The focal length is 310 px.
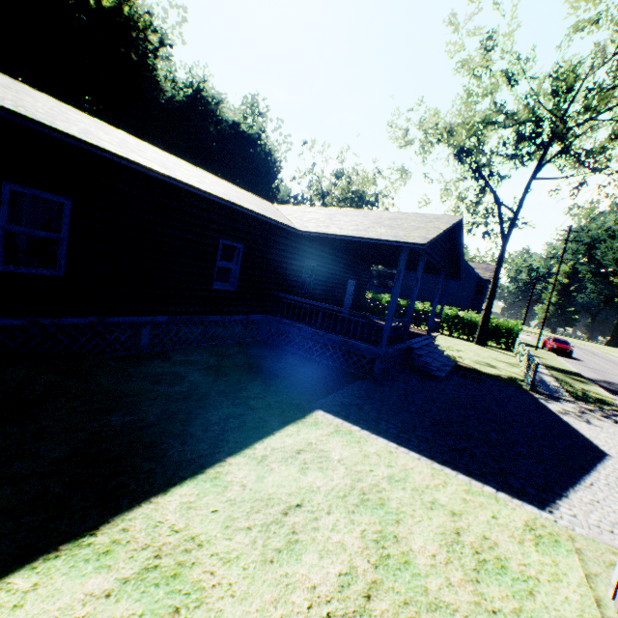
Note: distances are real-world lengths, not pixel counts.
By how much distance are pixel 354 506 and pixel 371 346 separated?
20.7ft

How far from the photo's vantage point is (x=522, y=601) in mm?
3316

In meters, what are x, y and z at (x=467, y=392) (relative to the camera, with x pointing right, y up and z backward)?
(5.62, -2.96, -10.94)

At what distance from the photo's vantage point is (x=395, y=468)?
210 inches

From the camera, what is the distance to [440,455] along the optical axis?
6.10m

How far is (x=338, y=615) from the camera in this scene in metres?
2.81

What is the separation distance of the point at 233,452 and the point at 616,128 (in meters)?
28.3

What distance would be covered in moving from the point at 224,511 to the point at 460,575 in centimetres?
279

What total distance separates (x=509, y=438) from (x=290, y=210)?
1308 cm

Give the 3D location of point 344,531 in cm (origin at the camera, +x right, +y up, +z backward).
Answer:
(43, -272, -377)

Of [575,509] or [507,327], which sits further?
[507,327]

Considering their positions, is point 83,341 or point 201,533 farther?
point 83,341

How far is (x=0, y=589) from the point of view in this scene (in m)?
2.51

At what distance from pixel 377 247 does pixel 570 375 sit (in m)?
16.4

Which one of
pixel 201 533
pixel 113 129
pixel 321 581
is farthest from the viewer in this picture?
pixel 113 129

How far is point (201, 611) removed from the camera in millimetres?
2629

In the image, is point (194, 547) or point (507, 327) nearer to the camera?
point (194, 547)

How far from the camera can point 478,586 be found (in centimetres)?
338

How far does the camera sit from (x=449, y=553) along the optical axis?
375 centimetres

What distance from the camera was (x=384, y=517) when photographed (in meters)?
4.14

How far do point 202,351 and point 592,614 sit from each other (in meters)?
9.27

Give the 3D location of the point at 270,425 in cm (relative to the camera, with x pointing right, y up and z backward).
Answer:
(-74, -225, -597)

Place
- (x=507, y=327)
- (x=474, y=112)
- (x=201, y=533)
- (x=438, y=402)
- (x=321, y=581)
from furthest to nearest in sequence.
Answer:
1. (x=507, y=327)
2. (x=474, y=112)
3. (x=438, y=402)
4. (x=201, y=533)
5. (x=321, y=581)
